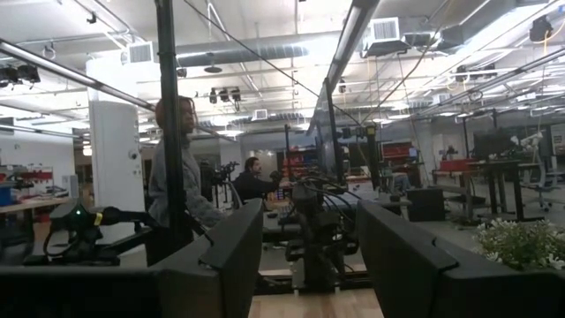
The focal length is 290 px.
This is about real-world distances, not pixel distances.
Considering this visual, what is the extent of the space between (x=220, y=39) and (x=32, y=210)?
3.288 m

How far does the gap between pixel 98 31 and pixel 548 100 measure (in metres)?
6.751

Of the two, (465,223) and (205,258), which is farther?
(465,223)

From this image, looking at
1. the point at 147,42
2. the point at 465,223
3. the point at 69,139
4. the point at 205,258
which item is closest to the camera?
the point at 205,258

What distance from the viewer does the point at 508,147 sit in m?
4.689

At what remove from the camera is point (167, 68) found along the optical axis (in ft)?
2.565

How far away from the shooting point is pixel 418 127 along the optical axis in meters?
5.152

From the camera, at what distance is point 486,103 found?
4875mm

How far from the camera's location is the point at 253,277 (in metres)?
0.090

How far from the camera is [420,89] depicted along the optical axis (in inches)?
202.56

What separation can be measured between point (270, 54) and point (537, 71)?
4.447 m

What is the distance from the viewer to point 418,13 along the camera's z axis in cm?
358.0

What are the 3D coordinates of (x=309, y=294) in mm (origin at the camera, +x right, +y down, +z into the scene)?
(68, 347, 743)

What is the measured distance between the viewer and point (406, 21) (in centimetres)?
356.9

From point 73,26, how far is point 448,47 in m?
4.864

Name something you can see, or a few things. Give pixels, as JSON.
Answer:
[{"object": "person", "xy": [196, 182]}]

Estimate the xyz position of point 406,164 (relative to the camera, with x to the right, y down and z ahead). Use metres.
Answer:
(2.219, 0.066, 5.153)

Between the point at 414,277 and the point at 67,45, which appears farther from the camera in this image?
the point at 67,45
